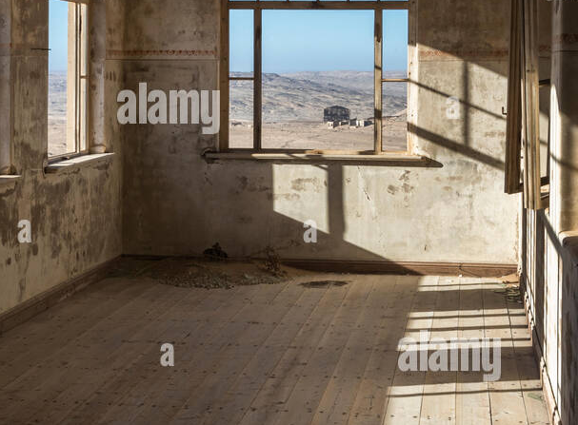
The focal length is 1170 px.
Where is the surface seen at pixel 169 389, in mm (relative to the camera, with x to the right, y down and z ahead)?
(-691, 1026, 6830)

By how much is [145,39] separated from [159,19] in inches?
9.4

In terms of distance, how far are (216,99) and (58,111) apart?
1.86m

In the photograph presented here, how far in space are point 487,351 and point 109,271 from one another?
4.08 metres

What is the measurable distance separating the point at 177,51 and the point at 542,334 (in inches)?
204

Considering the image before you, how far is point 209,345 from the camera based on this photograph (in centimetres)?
805

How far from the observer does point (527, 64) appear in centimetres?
754

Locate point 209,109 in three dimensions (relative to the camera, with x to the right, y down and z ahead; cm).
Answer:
(-78, -100, 1144)

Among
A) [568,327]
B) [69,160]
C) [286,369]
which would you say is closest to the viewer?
[568,327]

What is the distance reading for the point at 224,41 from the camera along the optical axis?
11.5 meters

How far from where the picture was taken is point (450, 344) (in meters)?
8.34

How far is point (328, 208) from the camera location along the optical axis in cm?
1138

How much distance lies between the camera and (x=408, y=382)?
7.21 metres

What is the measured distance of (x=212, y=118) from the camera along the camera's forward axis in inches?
450

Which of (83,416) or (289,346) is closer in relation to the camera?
(83,416)

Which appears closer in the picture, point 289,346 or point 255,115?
point 289,346

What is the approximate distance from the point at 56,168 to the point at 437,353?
3.31 meters

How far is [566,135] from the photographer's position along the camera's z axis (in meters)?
6.22

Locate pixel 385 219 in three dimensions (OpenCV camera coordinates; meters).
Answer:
(0.91, 0.06, 11.33)

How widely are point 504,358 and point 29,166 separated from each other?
3652mm

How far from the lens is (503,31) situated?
10961mm

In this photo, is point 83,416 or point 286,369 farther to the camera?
point 286,369

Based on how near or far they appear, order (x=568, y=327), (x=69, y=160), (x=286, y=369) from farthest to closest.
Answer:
(x=69, y=160) → (x=286, y=369) → (x=568, y=327)
